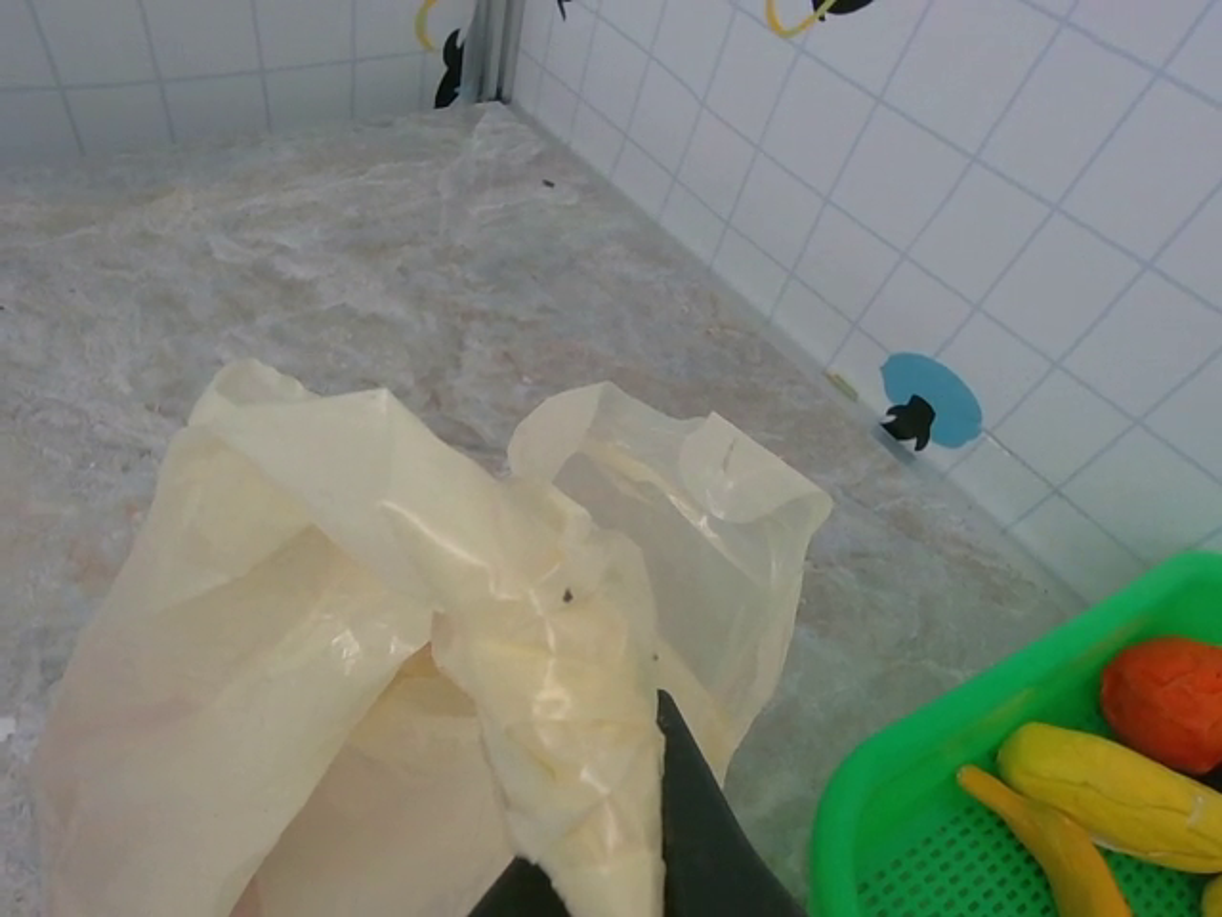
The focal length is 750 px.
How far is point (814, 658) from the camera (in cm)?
43.8
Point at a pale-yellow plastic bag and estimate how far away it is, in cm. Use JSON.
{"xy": [302, 606], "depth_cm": 12.0}
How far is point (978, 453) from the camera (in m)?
0.566
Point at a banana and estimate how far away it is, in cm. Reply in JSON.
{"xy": [1142, 810], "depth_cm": 37.3}
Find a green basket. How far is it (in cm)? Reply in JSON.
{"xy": [902, 849], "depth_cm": 37.2}
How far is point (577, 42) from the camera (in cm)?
71.6
